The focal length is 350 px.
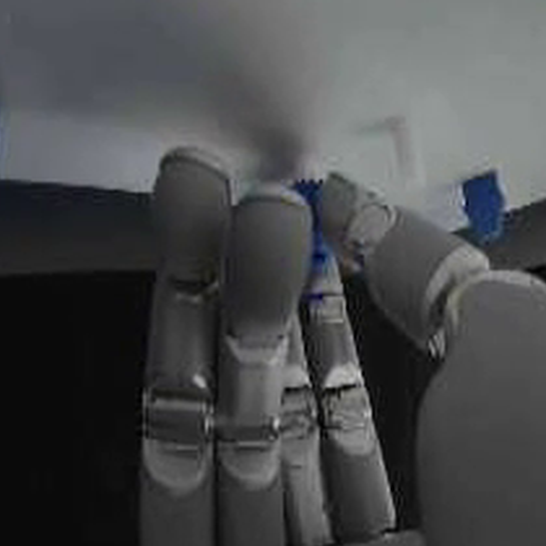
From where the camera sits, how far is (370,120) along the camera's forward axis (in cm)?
10.8

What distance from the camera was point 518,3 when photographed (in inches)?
2.38

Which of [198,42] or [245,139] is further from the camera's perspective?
[245,139]

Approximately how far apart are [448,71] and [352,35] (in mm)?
32

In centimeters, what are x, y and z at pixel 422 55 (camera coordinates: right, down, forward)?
(3.6, -4.7, 8.1)

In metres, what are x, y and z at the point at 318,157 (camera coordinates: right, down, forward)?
(0.015, -0.034, 0.127)

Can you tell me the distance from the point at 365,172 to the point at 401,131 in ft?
0.11

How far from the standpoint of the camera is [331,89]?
0.09m

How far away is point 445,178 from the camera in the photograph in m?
0.15

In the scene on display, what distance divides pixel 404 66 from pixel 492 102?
0.125 ft

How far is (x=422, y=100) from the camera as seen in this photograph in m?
0.10

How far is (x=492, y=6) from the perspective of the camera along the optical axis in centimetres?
6.3

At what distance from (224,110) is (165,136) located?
0.064 ft

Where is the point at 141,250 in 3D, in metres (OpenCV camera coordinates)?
(-0.078, -0.012, 0.209)

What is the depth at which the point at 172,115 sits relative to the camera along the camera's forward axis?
0.10 m

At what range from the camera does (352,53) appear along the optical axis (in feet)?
0.27

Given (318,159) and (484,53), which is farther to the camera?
(318,159)

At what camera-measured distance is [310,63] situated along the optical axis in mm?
85

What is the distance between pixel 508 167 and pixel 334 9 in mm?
120

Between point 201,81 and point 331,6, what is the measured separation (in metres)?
0.04
